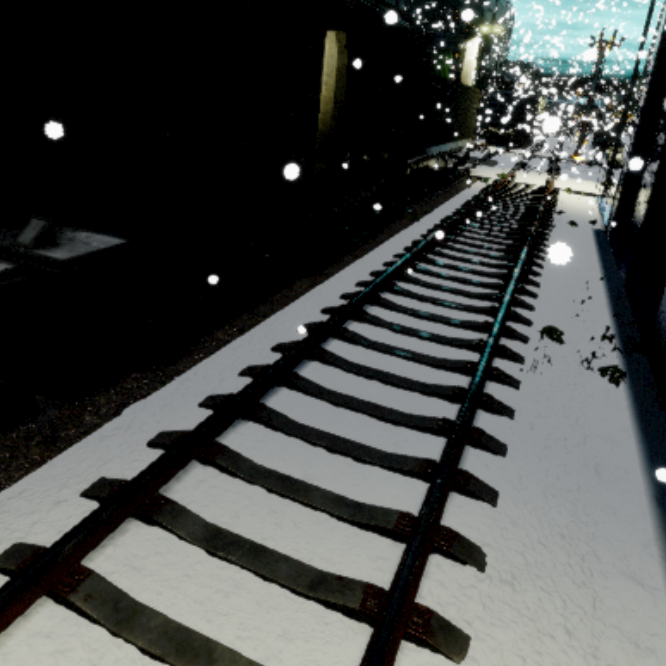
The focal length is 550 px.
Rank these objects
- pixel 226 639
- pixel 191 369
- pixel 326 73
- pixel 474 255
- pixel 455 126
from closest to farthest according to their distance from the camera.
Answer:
pixel 226 639
pixel 191 369
pixel 474 255
pixel 326 73
pixel 455 126

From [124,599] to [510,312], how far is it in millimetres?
6969

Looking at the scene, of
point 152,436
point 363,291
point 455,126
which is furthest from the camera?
point 455,126

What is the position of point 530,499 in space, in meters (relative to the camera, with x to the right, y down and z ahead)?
(1.76, 1.44, 5.09)

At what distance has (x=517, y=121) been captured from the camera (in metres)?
46.9

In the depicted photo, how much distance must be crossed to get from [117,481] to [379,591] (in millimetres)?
2219

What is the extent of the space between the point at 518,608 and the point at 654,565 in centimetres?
145

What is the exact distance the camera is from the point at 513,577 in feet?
14.0

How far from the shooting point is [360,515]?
15.1 feet

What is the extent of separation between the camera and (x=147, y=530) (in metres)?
4.26

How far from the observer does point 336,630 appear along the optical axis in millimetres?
3739

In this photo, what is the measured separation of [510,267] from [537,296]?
63.4 inches

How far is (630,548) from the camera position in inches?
190

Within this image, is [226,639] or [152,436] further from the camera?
[152,436]

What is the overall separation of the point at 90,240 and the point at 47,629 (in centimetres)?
363

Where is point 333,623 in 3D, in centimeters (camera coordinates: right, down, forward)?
(0, 182, 377)

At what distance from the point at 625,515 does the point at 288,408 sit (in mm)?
3324

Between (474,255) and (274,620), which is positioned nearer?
(274,620)

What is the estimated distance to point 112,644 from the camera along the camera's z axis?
351cm

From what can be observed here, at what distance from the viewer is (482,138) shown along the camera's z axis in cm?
6155

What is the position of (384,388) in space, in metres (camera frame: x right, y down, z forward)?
(0.61, 0.61, 6.59)

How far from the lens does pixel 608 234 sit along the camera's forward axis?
54.2 feet
